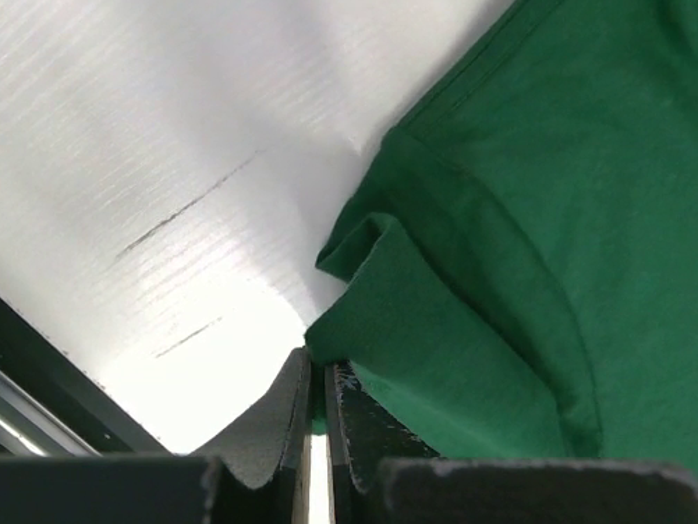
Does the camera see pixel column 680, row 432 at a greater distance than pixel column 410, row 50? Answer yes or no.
yes
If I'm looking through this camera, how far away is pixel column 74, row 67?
15.9 centimeters
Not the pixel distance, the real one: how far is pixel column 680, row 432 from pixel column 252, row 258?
20.5 centimeters
